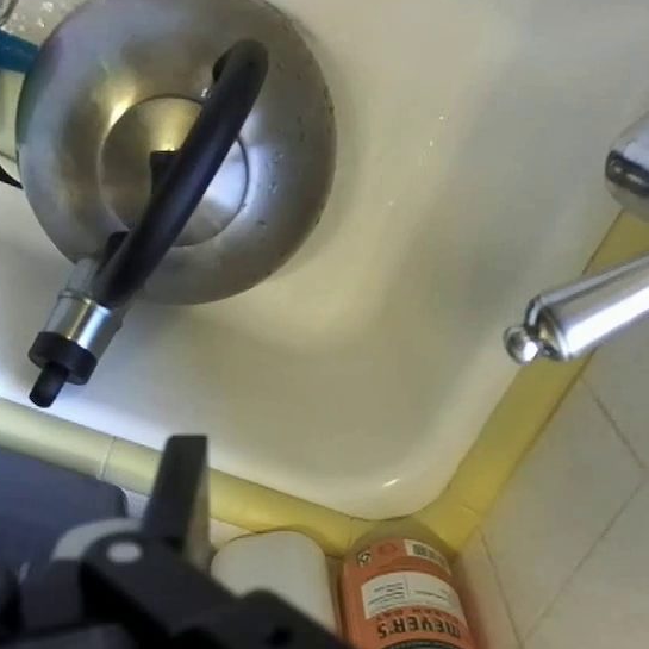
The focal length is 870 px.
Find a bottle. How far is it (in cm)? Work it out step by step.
Position in the image: (410, 594)
Endpoints: (338, 608), (457, 589)
Size in pixels = sqrt((457 - 338)^2 + (608 - 589)^2) = 121 px
True size ≈ 6.5 cm
Distance from the camera = focal length * true size / size in pixels = 870 * 6.5 / 121 = 46.7 cm
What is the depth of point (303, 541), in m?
0.510
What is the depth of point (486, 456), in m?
0.505
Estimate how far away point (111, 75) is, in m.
0.451
